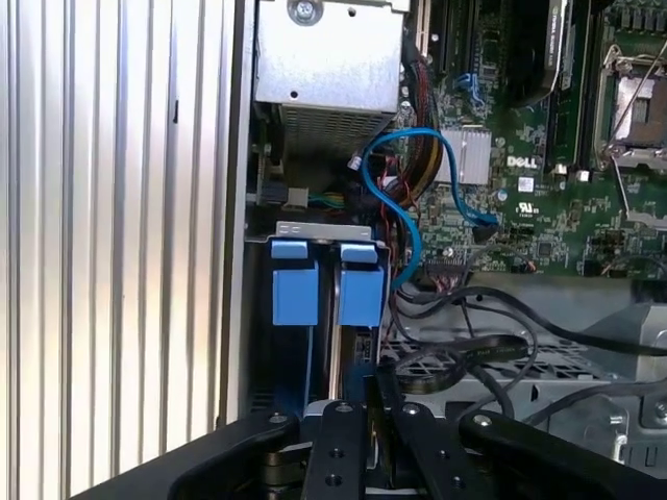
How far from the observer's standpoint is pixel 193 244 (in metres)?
0.33

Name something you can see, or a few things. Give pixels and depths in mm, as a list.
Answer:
- blue-framed disk [361,297]: 193 mm

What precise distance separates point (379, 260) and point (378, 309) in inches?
0.91

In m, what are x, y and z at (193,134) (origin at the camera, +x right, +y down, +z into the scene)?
(-0.109, -0.095, 0.323)

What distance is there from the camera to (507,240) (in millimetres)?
340

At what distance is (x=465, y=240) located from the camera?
1.101ft

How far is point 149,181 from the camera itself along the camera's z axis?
1.051 ft

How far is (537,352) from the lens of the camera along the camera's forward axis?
0.32m

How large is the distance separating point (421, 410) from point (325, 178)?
0.747ft

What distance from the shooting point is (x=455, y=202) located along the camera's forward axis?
0.33 metres

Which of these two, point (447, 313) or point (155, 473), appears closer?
point (155, 473)

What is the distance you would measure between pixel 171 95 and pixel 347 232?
21.8 cm

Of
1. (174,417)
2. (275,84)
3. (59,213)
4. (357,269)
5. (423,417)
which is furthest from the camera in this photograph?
(174,417)

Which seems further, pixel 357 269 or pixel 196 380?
pixel 196 380

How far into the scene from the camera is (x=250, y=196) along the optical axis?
7.57 inches

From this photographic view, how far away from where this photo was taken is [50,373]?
322 mm

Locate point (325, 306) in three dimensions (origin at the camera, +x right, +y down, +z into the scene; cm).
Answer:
(-0.4, 2.6, 20.7)

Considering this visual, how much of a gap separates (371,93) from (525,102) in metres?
0.17
